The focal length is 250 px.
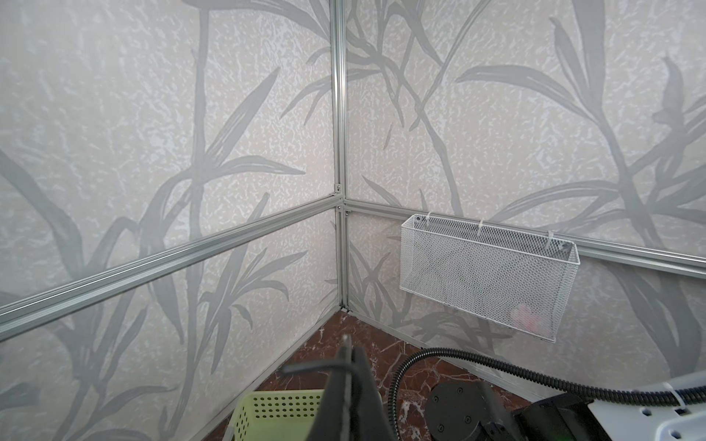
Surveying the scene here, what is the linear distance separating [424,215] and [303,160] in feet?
1.191

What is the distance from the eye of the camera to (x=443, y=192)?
2.168ft

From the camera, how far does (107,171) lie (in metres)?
0.370

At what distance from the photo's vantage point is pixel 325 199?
0.752 m

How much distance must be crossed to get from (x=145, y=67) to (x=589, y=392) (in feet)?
2.269

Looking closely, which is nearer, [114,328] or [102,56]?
[102,56]

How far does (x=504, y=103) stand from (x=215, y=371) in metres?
0.863

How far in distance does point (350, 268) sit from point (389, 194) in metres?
0.315

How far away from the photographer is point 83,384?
0.387m

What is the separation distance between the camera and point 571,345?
1.916ft

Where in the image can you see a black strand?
[305, 368]

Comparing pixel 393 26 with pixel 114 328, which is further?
pixel 393 26

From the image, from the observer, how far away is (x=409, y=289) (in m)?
0.660

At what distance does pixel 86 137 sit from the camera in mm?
347

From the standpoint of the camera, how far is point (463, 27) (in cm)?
54.6

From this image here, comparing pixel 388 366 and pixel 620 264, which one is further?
pixel 388 366

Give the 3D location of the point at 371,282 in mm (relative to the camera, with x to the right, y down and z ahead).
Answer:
(70, 211, 882)

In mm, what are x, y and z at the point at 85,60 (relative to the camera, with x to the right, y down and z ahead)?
(-359, -200, 333)
